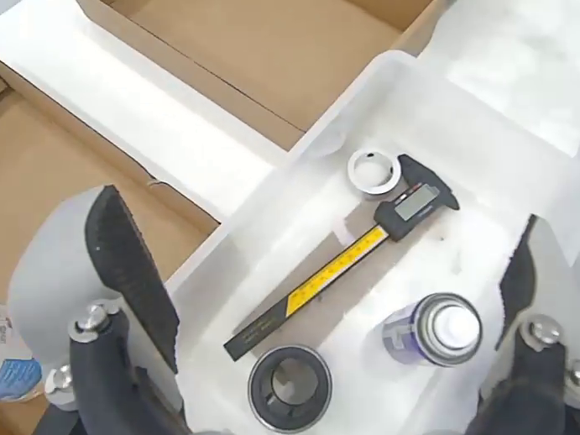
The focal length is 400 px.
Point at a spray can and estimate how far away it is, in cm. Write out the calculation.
Pixel: (441, 330)
Opposite edges: (432, 294), (432, 364)
Apparent span = 364 - 294 = 70 px
True span ≈ 4.0 cm
Depth = focal length * true span / apparent span = 400 * 4.0 / 70 = 22.9 cm
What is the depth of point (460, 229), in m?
0.369
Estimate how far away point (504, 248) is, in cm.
36.6
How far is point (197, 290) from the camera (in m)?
0.258
